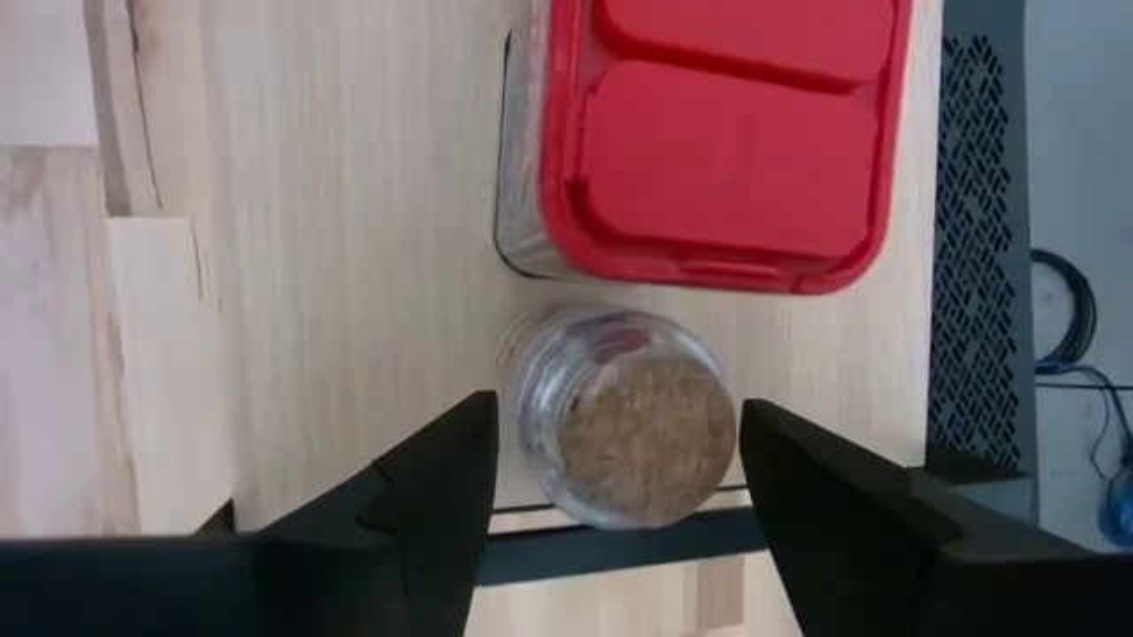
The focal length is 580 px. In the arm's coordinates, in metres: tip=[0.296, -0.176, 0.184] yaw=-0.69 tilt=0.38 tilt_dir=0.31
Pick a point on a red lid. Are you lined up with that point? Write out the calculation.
Red lid: at (726, 98)
Where the gripper would land: (624, 421)
Offset right in the picture ≈ 0.000 m
Offset up in the picture ≈ 0.048 m
Picture right, in the arm's axes = (cos(yaw), sin(yaw)) = (cos(-0.69), sin(-0.69)) = (0.771, -0.637)
Picture up, in the arm's axes = (-sin(yaw), cos(yaw)) = (0.637, 0.771)
Move = offset right * picture right + offset up * picture up = 0.000 * (0.771, -0.637) + 0.048 * (0.637, 0.771) = (0.031, 0.037) m
Goal = tip + move = (0.296, -0.176) + (0.031, 0.037) = (0.327, -0.139) m
Distance to move = sqrt(0.031^2 + 0.037^2) = 0.048 m
Lined up (within 0.02 m)? 0.048 >= 0.02, so no
